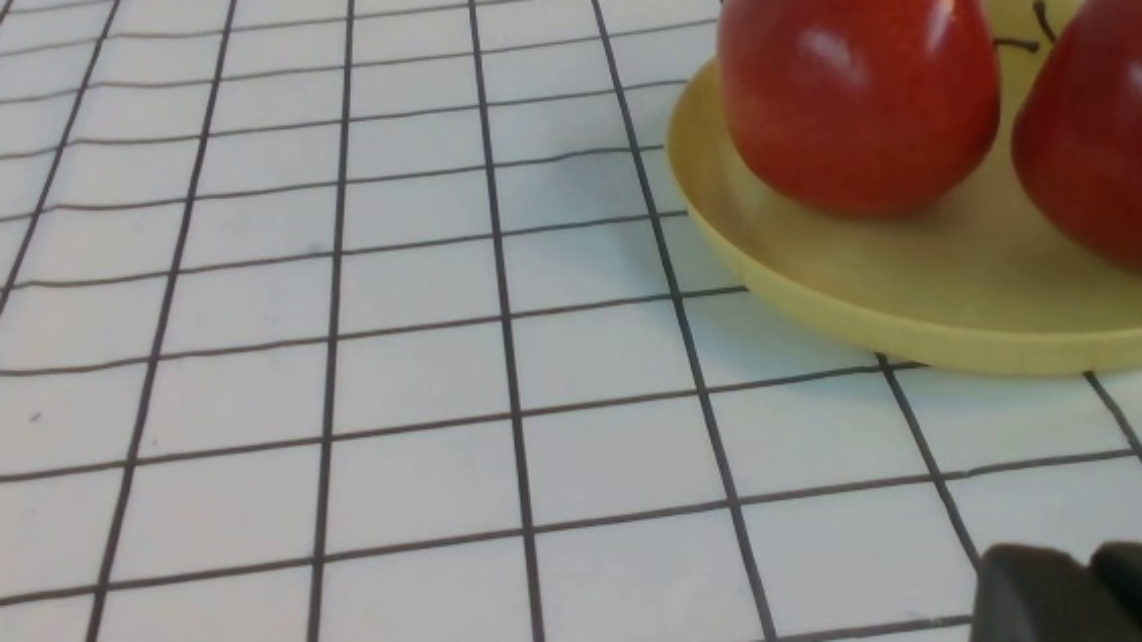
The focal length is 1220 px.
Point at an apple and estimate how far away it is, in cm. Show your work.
Location: (859, 57)
Opposite edges: (720, 80), (992, 46)
Apparent size = √((992 - 720)² + (80 - 46)²) = 274 px
Actual size ≈ 7.1 cm
Depth = focal length · actual size / apparent size = 1220 · 7.1 / 274 = 31.6 cm
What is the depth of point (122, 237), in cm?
38.0
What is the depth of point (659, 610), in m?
0.262
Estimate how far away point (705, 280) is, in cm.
34.4
